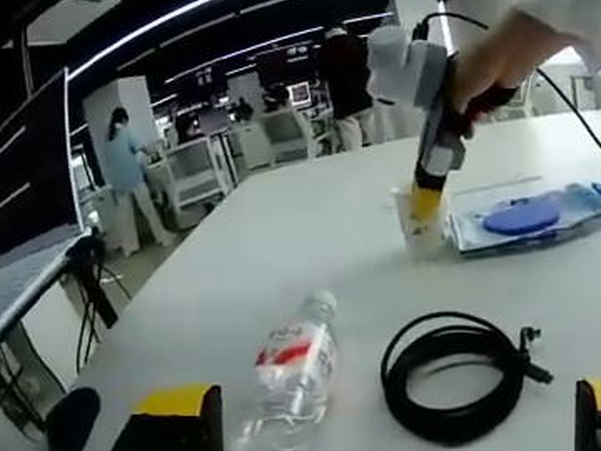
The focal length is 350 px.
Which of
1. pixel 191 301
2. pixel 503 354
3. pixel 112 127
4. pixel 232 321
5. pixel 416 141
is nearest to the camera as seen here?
pixel 503 354

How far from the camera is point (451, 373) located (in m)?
0.23

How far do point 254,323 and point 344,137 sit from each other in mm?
2636

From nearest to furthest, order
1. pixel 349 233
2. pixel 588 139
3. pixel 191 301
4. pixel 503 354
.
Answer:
1. pixel 503 354
2. pixel 191 301
3. pixel 349 233
4. pixel 588 139

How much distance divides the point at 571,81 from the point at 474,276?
10.331 feet

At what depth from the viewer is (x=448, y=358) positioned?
0.25 metres

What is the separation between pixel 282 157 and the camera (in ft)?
10.13

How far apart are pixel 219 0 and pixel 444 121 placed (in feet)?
17.92

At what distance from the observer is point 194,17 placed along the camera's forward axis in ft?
15.46

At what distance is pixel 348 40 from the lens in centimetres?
251.1

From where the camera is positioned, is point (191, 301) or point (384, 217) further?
point (384, 217)

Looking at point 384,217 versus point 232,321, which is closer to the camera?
point 232,321

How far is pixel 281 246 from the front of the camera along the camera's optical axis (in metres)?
0.57

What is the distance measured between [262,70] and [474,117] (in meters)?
3.47

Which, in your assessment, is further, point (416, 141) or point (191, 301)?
point (416, 141)

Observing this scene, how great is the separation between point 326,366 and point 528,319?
17.7cm

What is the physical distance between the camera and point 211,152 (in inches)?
116.37

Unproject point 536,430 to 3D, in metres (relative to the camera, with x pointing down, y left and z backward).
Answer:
(0.133, -0.140, -0.158)

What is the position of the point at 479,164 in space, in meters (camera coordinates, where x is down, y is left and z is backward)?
(-0.132, -0.369, -0.660)

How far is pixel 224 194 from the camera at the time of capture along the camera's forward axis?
3.08m

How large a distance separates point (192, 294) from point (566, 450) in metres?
0.50

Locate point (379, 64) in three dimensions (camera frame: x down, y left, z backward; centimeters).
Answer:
(-14.5, -6.4, -28.8)

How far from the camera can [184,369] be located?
1.145ft
